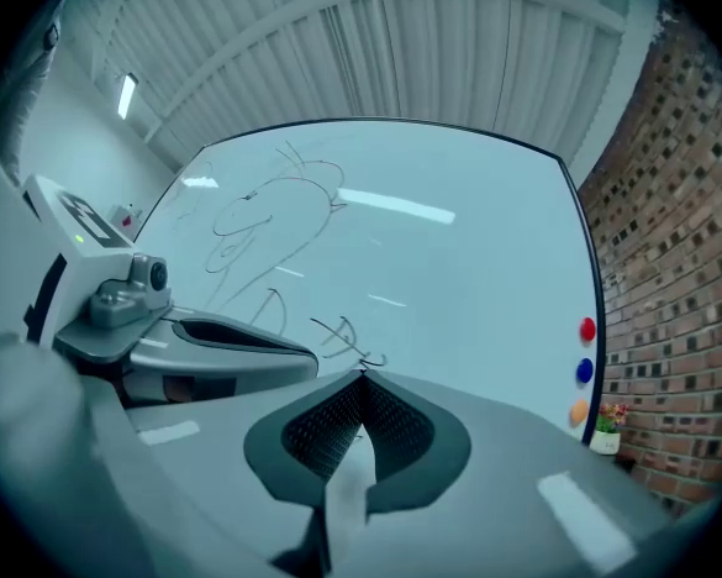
Can you measure the surface at (206, 213) to the surface at (241, 336)? Answer in a sentence.
Answer:
My estimate is 39.4 cm.
I want to know how far the surface at (535, 216) is from the surface at (522, 383). Tell me briefly.
Answer:
Approximately 22.9 cm.
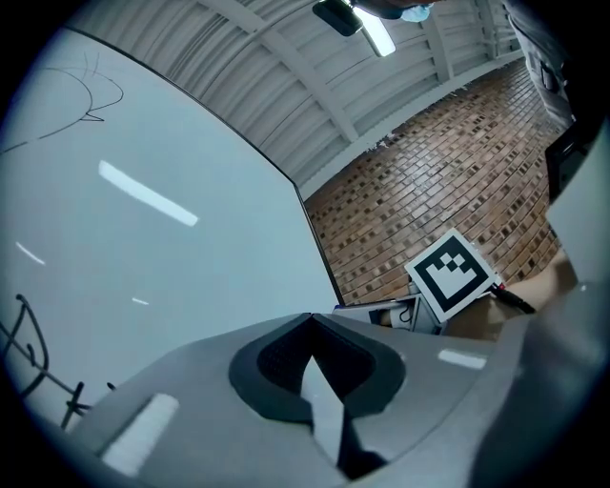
Can you measure the surface at (227, 282) to the surface at (297, 317)? Answer in a sentence.
Answer:
My estimate is 6.0 cm.
I want to know how far the surface at (213, 145) is from the surface at (358, 289). Tell me briefly.
Answer:
Approximately 96.4 cm.
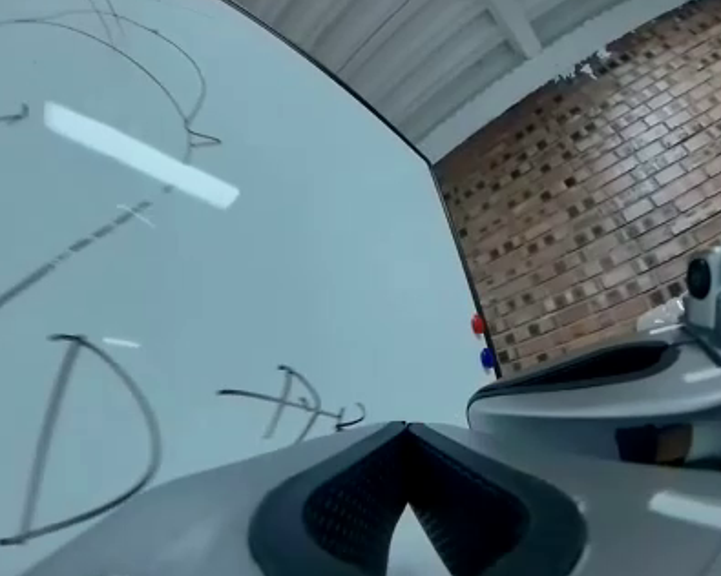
Can you measure the surface at (566, 285) to the surface at (338, 61)? Answer in a sentence.
Answer:
My estimate is 155.6 cm.
I want to know how far the surface at (597, 285) is from the surface at (342, 259). Tell me briefly.
Answer:
Approximately 97.6 cm.
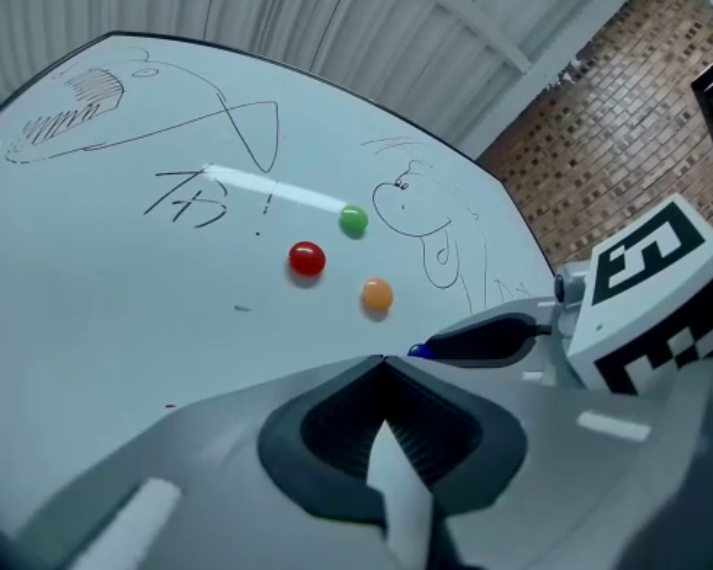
Can you measure the surface at (317, 92) to the surface at (246, 96)? Answer in a sentence.
Answer:
My estimate is 15.5 cm.
I want to know how far the surface at (437, 240) is from the surface at (275, 243). Tell me briefly.
Answer:
Approximately 20.7 cm.
